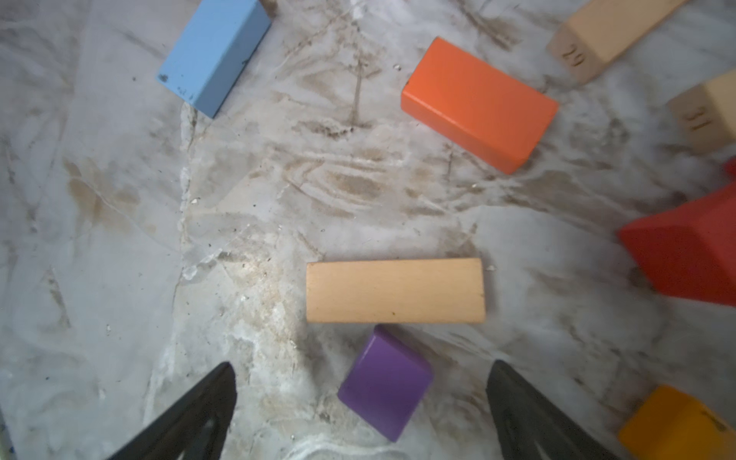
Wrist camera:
Comparing the blue block at (226, 29) with the orange block at (494, 115), which one lies closer to the fingertips of the gripper?
=> orange block
Which direction in the image, down or up, should the blue block at (226, 29) be moved toward the yellow-orange block at (655, 438)?
=> down
The orange block at (494, 115) stays put; if you carried the tan oblong block at (377, 291) there, would you move it right or left across the image?
=> right
